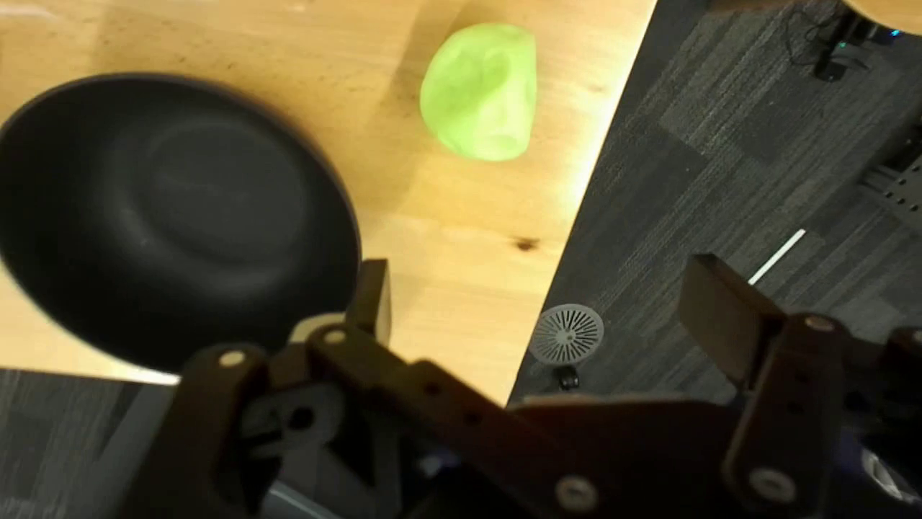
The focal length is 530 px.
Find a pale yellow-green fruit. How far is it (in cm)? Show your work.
Position in the image: (480, 94)
Opposite edges: (421, 87), (536, 95)
Apparent span = √((536 - 421)² + (95 - 87)²) = 115 px
Actual span ≈ 5.8 cm
Depth = focal length · actual span / apparent span = 530 · 5.8 / 115 = 26.7 cm
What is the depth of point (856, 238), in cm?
134.1
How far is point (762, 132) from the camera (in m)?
1.182
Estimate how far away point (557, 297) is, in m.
1.399
